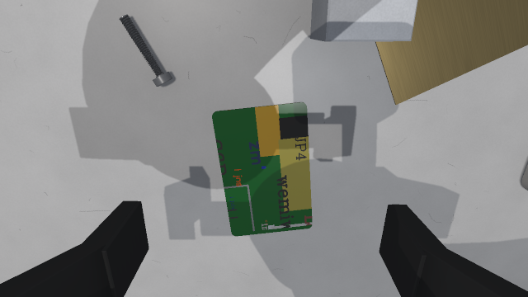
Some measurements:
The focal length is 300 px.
remaining stroke from fingertips to the card = 2.7 inches
required lateral move for the point at x=26, y=268 = left
up/down move to align with the bolt (tool frame) = up 2.4 inches
gripper lateral delta to the bolt = left 2.4 inches
in-plane offset from the gripper axis to the point at x=193, y=91 = left 1.5 inches / up 1.5 inches
the bolt offset from the fingertips along pointing direction = 2.4 inches
finger alignment to the point at x=169, y=256 = left 2.6 inches / down 2.9 inches
remaining fingertip advance to the point at x=26, y=268 = 2.4 inches
